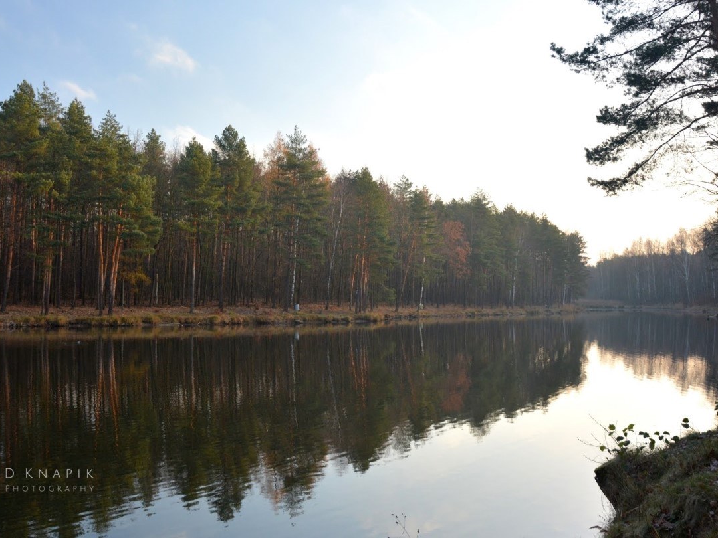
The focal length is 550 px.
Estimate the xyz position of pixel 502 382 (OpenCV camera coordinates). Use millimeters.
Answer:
(5238, 4176, 20270)

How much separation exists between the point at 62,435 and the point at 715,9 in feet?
55.0

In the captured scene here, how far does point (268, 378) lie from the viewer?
60.5ft

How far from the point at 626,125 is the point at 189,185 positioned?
31.7m

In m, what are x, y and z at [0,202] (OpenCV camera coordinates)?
(-23.41, -4.32, 35.77)

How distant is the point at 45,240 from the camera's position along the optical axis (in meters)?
33.5

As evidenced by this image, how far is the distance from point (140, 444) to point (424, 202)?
1878 inches

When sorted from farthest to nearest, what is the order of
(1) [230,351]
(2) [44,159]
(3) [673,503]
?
(2) [44,159] → (1) [230,351] → (3) [673,503]

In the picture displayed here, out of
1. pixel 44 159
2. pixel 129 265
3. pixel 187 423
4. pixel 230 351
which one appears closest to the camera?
pixel 187 423

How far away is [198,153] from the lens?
127 ft

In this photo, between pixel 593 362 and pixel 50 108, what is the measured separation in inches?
1537

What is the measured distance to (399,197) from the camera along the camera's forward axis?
2384 inches

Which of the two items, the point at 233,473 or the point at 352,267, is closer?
the point at 233,473

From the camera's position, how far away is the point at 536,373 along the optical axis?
22.8 metres

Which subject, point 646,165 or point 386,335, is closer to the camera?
point 646,165

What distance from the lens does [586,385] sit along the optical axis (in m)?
20.1

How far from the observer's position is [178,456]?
398 inches

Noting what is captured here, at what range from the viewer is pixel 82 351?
2343 cm

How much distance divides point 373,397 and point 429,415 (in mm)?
2423

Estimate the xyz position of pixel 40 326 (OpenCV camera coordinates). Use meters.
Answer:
(-19.43, 3.51, 33.45)

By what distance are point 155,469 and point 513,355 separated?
2260 centimetres

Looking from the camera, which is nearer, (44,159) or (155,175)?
(44,159)

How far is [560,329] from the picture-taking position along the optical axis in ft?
168
